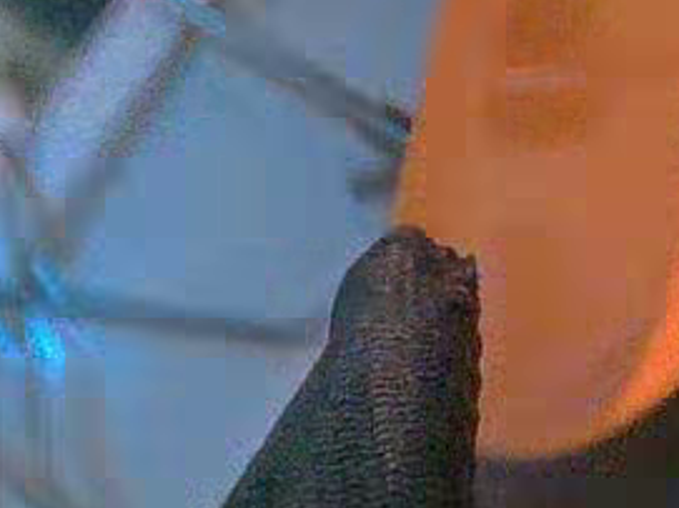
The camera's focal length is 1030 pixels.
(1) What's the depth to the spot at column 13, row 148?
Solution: roughly 55cm
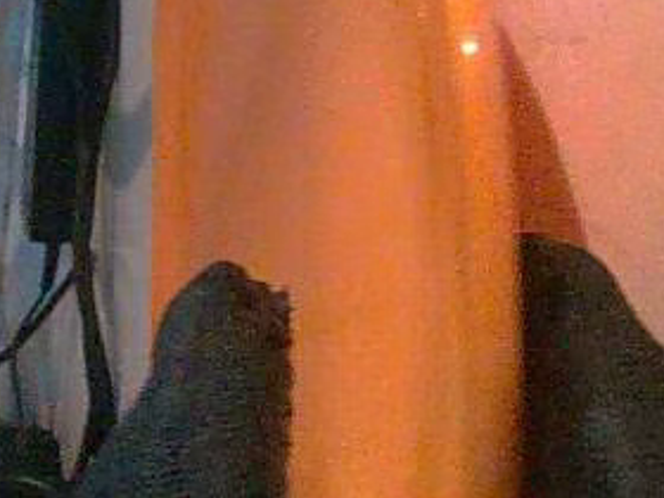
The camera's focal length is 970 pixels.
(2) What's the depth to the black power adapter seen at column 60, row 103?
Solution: roughly 45cm
